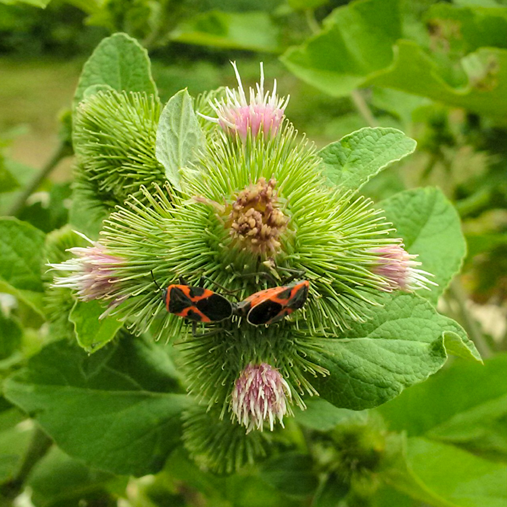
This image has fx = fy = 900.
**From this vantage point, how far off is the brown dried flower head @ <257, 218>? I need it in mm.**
132

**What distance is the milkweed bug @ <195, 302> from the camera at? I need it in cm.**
12.9

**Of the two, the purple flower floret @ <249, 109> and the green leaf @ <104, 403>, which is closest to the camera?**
purple flower floret

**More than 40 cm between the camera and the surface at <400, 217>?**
No

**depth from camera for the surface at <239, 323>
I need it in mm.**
135

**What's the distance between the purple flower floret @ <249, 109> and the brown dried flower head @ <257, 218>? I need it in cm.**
2.3

